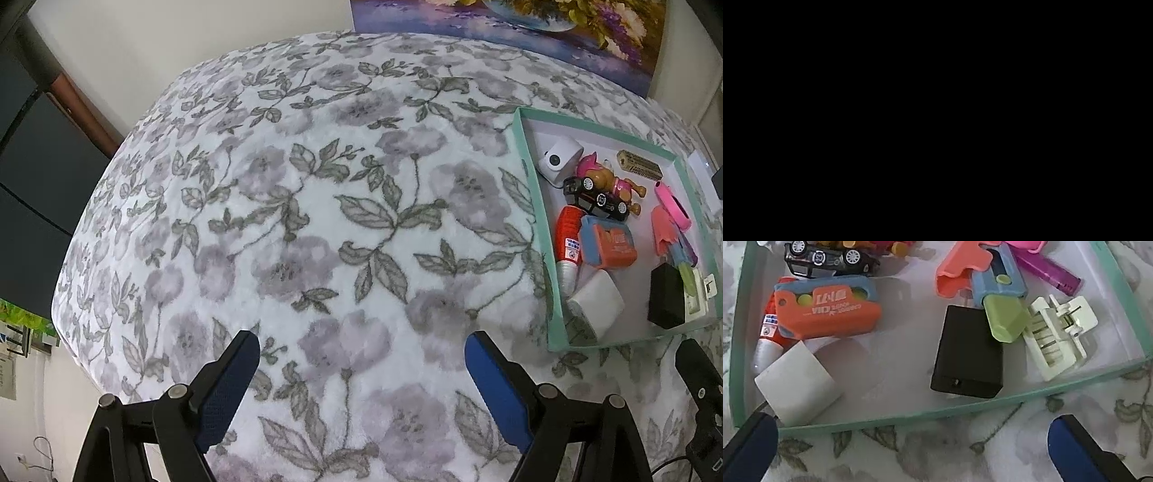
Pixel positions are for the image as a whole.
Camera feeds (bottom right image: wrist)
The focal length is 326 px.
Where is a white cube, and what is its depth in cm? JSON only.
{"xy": [799, 383], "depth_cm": 18.5}
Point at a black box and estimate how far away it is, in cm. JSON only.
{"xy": [968, 352], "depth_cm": 19.1}
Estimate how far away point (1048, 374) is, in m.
0.201
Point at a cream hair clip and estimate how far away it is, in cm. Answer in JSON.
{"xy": [1058, 336], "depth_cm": 18.5}
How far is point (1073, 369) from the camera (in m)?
0.211
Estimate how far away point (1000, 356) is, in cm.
18.9
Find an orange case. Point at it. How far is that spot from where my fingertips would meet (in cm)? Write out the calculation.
Where the fingertips would meet: at (912, 409), depth: about 12.9 cm
Orange case: at (828, 309), depth: about 20.4 cm
Forward = object depth - fingertip depth = 20.4 - 12.9 = 7.5 cm
Right of the fingertips: about -5.3 cm
Down from the fingertips: about -4.3 cm
Distance = sqrt(forward^2 + right^2 + down^2) = sqrt(7.5^2 + (-5.3)^2 + (-4.3)^2) = 10.1 cm
